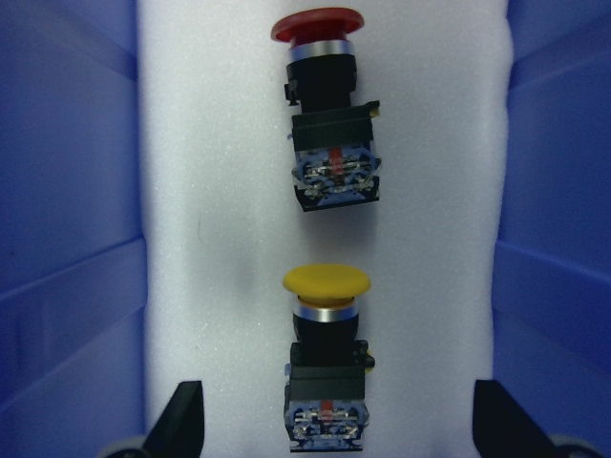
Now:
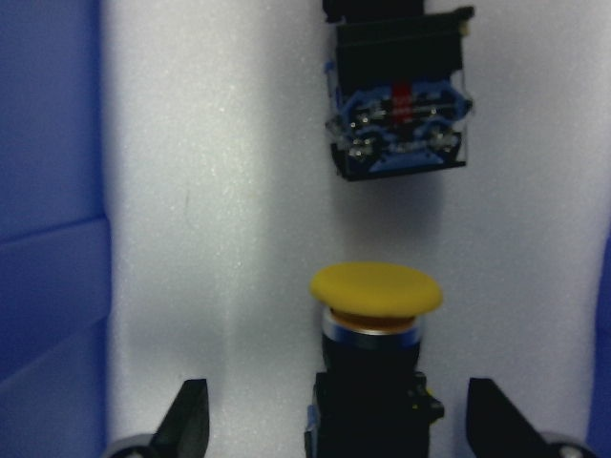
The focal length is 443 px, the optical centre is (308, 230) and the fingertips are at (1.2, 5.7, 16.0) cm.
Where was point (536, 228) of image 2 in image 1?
[443, 237]
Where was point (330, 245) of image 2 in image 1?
[299, 253]
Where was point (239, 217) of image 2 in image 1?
[235, 234]
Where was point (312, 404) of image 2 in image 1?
[288, 362]
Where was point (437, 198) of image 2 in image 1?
[373, 219]
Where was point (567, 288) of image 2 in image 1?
[469, 279]
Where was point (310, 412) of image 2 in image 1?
[287, 368]
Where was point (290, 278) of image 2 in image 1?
[272, 276]
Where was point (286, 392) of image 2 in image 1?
[272, 357]
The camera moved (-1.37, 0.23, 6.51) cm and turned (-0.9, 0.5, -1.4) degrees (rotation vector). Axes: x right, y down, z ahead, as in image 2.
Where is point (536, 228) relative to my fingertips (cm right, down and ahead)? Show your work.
In image 1: (443, 237)
Lens distortion: small
Without the rotation = (443, 237) rotated by (0.9, -0.5, 1.4) degrees = (439, 233)
Parallax in x = 439 - 536 = -97 px
Pixels from centre = 439 - 308 = 131 px
Depth = (focal length * move right - pixels from centre * move ahead) / parallax = (443 * (-1.37) - 131 * 6.51) / (-97) = (-606.91 - 852.81) / (-97) = -1459.72 / (-97) = 15.0 cm
Right of the camera = (x - centre x) * depth / focal length = (536 - 308) * 15.0 / 443 = 7.7 cm
Down from the camera = (y - centre y) * depth / focal length = (228 - 230) * 15.0 / 443 = -0.1 cm
From the fingertips = (right, down, depth) - fingertips = (7.7, -0.1, 15.0) - (1.2, 5.7, 16.0) = (6.5, -5.8, -1.0) cm
Between the fingers? no
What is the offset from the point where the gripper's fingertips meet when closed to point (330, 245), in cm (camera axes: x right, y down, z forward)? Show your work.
In image 1: (299, 253)
Lens distortion: small
Without the rotation = (299, 253) rotated by (0.9, -0.5, 1.4) degrees = (295, 246)
Parallax in x = 295 - 330 = -35 px
Pixels from centre = 295 - 308 = -13 px
Depth = (focal length * move right - pixels from centre * move ahead) / parallax = (443 * (-1.37) - (-13) * 6.51) / (-35) = (-606.91 - (-84.63)) / (-35) = -522.28 / (-35) = 14.9 cm
Right of the camera = (x - centre x) * depth / focal length = (330 - 308) * 14.9 / 443 = 0.7 cm
Down from the camera = (y - centre y) * depth / focal length = (245 - 230) * 14.9 / 443 = 0.5 cm
From the fingertips = (right, down, depth) - fingertips = (0.7, 0.5, 14.9) - (1.2, 5.7, 16.0) = (-0.5, -5.2, -1.1) cm
Between the fingers? no
